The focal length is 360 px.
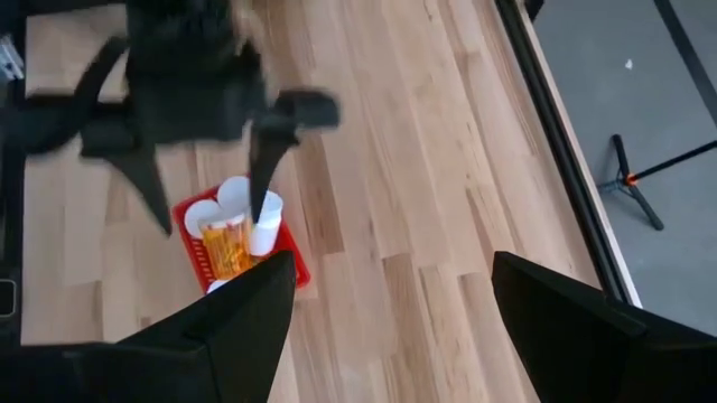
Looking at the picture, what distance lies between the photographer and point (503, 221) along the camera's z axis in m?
0.492

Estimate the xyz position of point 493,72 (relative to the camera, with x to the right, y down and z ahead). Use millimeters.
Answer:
(198, -199, 552)

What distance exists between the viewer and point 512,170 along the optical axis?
511 millimetres

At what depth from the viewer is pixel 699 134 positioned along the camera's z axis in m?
1.477

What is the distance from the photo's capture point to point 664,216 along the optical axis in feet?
4.522

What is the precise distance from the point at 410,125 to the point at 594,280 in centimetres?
32.2

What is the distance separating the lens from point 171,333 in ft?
0.197

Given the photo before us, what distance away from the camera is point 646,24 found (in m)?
1.621

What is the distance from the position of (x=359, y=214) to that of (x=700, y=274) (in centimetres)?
152.0

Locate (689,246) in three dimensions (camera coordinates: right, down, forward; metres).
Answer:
(1.222, 0.167, 1.351)

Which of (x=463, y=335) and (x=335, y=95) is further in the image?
(x=335, y=95)

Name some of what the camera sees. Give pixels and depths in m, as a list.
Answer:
- basket [193,260]: 0.429 m

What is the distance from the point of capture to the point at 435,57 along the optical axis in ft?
1.824

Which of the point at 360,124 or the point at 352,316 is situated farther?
the point at 360,124

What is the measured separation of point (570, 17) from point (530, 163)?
1516 mm

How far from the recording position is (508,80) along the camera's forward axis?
1.801ft

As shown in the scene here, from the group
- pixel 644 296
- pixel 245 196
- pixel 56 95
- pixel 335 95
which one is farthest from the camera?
pixel 644 296

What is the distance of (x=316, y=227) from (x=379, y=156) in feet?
0.436
